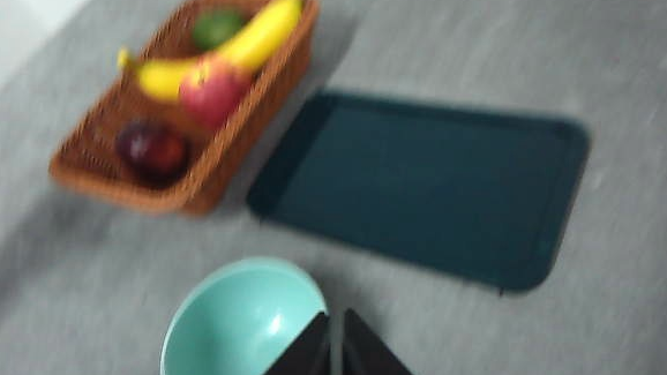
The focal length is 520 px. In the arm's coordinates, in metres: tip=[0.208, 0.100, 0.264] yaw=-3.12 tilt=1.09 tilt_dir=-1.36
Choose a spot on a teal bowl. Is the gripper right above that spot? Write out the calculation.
Teal bowl: pixel (246, 313)
Going straight down, the gripper lands: below the picture
Gap right in the picture ≈ -0.149 m
Gap up in the picture ≈ 0.133 m
Picture right, in the arm's axes = (cos(yaw), sin(yaw)) = (cos(-3.12), sin(-3.12)) = (-1.000, -0.022)
Picture up, in the arm's axes = (-sin(yaw), cos(yaw)) = (0.022, -1.000)
Move = gap right * picture right + gap up * picture up = -0.149 * (-1.000, -0.022) + 0.133 * (0.022, -1.000) = (0.152, -0.130) m
Goal = tip + move = (0.208, 0.100) + (0.152, -0.130) = (0.360, -0.030) m
Length of the move = sqrt(0.152^2 + (-0.130)^2) = 0.200 m
Lined up (within 0.02 m)? 0.200 >= 0.02, so no
